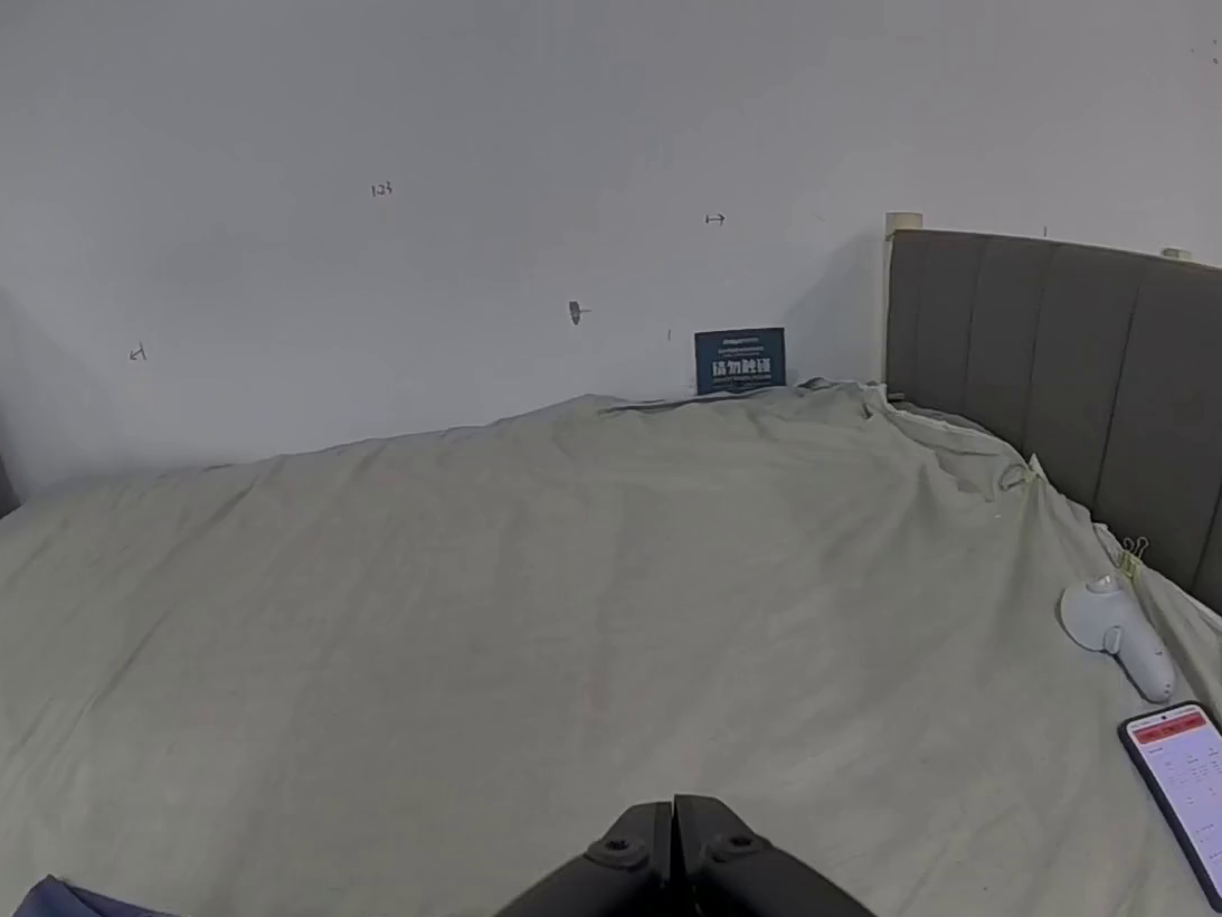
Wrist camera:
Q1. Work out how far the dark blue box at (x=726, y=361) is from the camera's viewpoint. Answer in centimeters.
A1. 121.0

